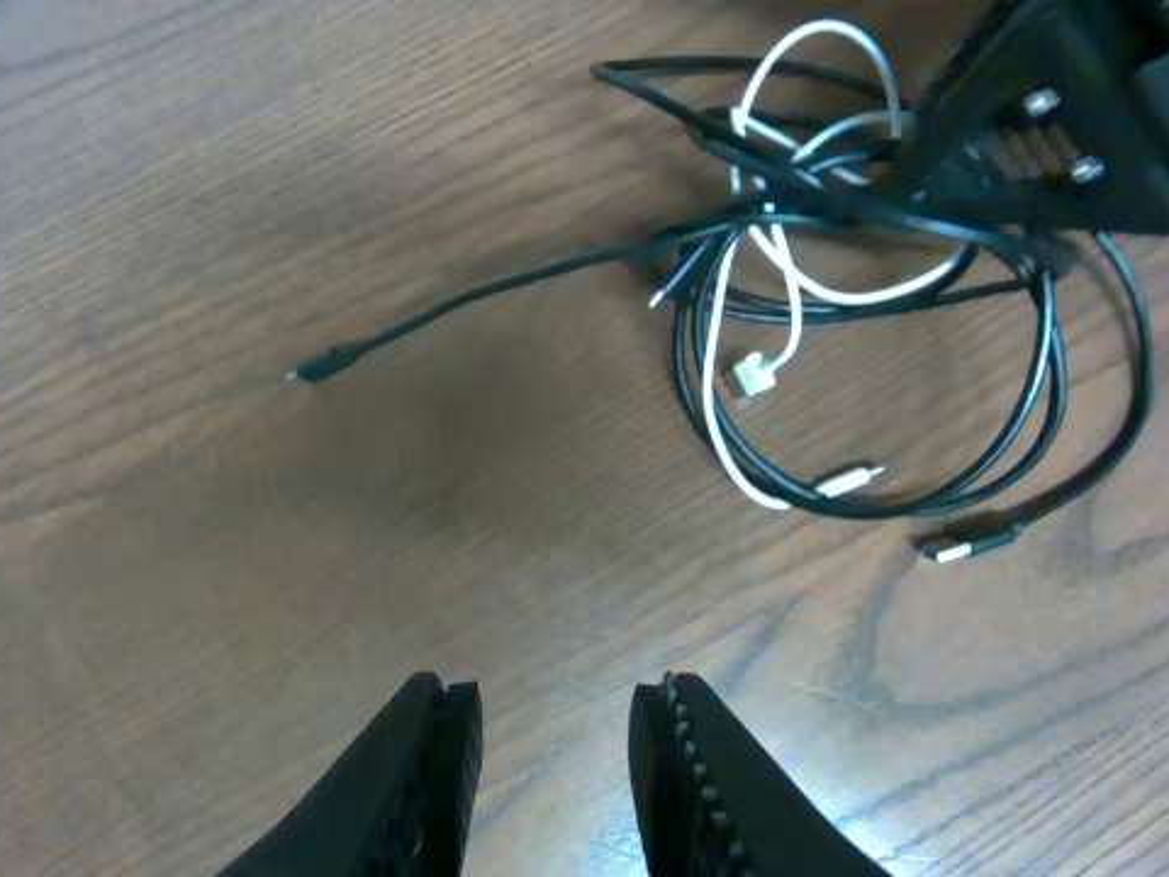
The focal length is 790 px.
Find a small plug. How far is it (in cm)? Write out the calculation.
Position in the image: (970, 537)
Edges: (921, 552), (1014, 523)
Span in the image = sqrt((1014 - 921)^2 + (552 - 523)^2) = 97 px
Actual span ≈ 3.8 cm
Depth = focal length * actual span / span in the image = 790 * 3.8 / 97 = 30.9 cm
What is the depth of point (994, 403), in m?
0.309
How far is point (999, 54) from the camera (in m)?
0.180
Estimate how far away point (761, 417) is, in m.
0.313
